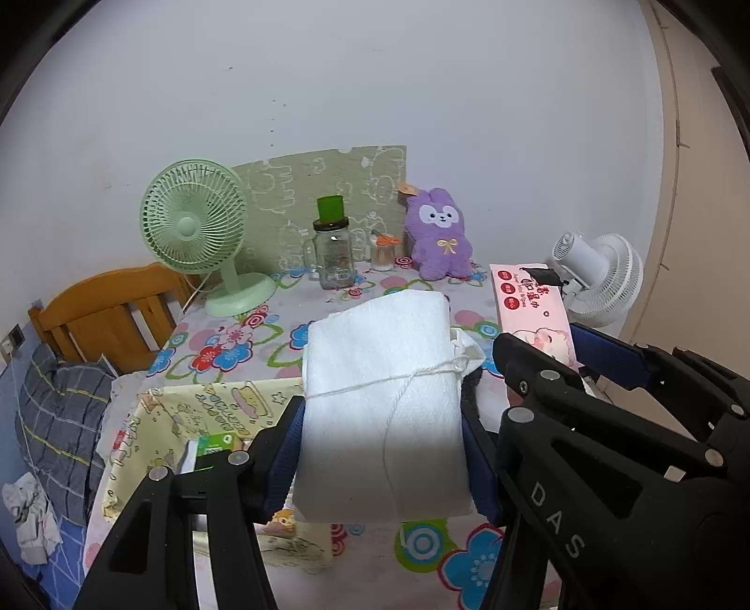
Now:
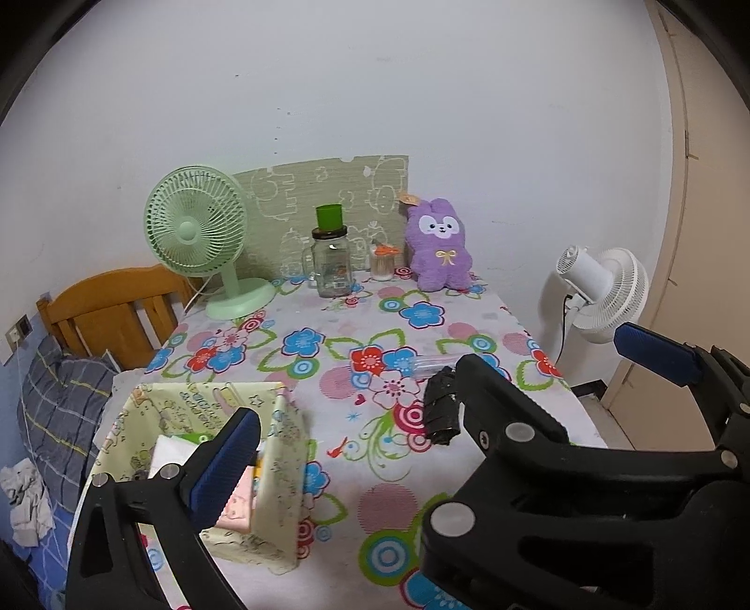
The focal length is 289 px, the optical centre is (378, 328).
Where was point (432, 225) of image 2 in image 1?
[433, 215]
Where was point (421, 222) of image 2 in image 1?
[421, 211]
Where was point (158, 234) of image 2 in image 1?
[155, 232]
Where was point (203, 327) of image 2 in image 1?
[204, 325]
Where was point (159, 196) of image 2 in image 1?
[156, 192]
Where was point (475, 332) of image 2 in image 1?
[481, 319]
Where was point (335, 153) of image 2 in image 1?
[332, 145]
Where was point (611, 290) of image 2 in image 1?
[607, 275]
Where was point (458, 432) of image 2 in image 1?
[477, 417]
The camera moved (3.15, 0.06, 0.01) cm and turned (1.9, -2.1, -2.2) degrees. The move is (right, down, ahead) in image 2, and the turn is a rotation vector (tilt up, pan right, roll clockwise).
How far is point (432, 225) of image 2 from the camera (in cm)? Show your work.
Same point in image 1: (433, 215)
Lens distortion: too large to triangulate
Depth by eye ≈ 59.4 cm
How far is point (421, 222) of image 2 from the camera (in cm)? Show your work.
Same point in image 1: (421, 211)
Lens distortion: small
Without the rotation = (421, 211) rotated by (-1.9, 2.1, 2.2) degrees = (436, 223)
Shift in x = 436 - 421 = 15 px
Pixels from centre = 436 - 378 = 58 px
Depth = (focal length * move right - pixels from centre * move ahead) / shift = (289 * 3.15 - 58 * 0.01) / 15 = (910.35 - 0.58) / 15 = 909.77 / 15 = 60.7 cm
